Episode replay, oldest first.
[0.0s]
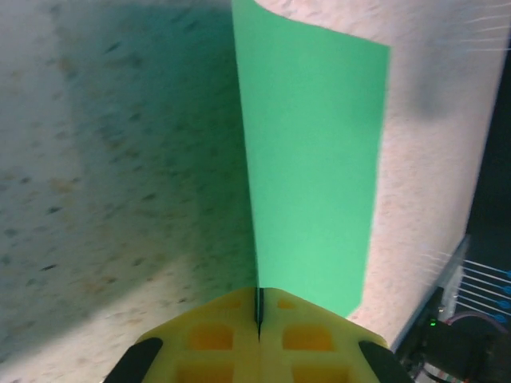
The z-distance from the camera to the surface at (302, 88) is 140 mm.
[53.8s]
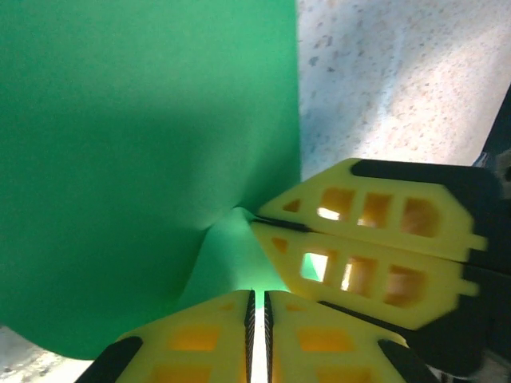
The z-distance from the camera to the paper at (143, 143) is 72 mm.
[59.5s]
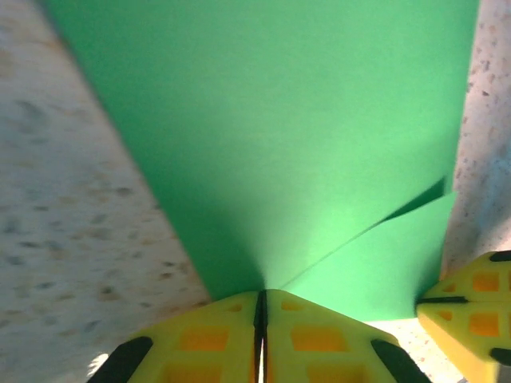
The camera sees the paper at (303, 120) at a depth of 76 mm.
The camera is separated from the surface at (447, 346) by 132 mm.
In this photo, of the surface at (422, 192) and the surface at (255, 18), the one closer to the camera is the surface at (255, 18).
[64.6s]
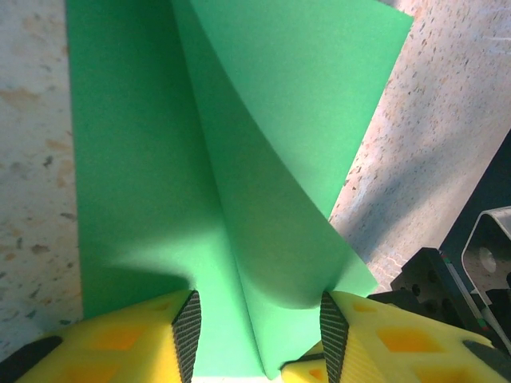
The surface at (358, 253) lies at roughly 203 mm from the camera.
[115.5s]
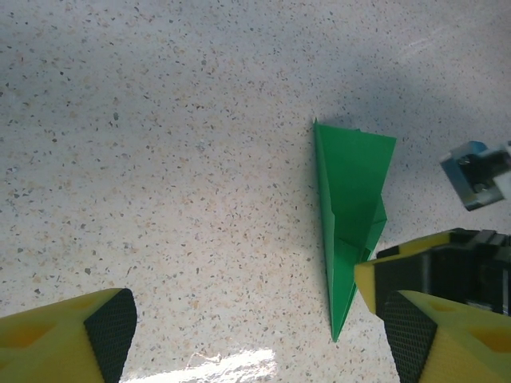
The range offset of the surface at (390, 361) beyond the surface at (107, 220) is 112 mm.
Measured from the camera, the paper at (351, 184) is 288 mm away.
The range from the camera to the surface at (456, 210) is 407 mm.
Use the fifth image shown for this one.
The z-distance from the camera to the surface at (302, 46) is 308 mm.
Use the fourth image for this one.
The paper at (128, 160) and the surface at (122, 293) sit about 34 mm from each other.
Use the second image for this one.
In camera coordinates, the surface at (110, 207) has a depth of 72 mm.
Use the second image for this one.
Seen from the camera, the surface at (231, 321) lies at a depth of 69 mm.
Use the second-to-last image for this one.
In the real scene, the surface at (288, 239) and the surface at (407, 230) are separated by 229 mm, point to point.
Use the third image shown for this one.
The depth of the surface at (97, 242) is 63 mm.
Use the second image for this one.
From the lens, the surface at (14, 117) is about 53 mm away.
